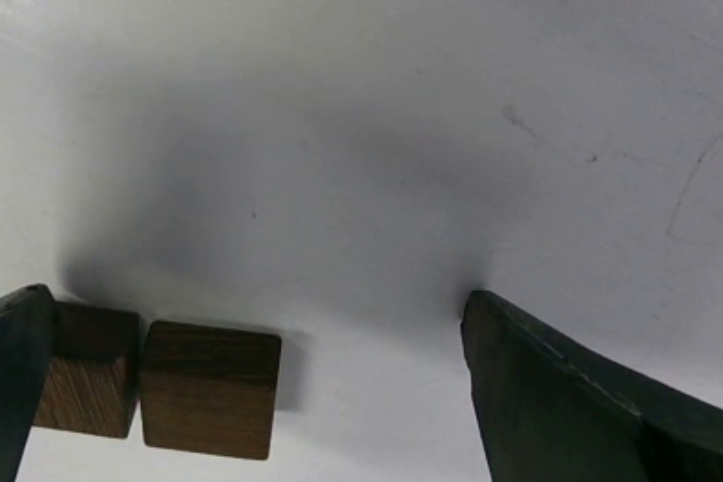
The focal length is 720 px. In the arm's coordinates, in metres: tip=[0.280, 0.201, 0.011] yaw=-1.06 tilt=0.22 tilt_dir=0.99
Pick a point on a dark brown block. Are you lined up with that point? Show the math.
Dark brown block: pixel (207, 378)
Going straight down, the gripper lands at: (258, 290)
Gap right in the picture ≈ -0.009 m
Gap up in the picture ≈ -0.014 m
Picture right, in the arm's axes = (cos(yaw), sin(yaw)) = (cos(-1.06), sin(-1.06)) = (0.489, -0.872)
Picture up, in the arm's axes = (-sin(yaw), cos(yaw)) = (0.872, 0.489)
Move = gap right × picture right + gap up × picture up = -0.009 × (0.489, -0.872) + (-0.014) × (0.872, 0.489) = (-0.017, 0.001) m
Goal = tip + move = (0.280, 0.201) + (-0.017, 0.001) = (0.263, 0.202) m
Distance to move = √((-0.017)² + 0.001²) = 0.017 m
Lined up (within 0.02 m)? 0.017 < 0.02, so yes
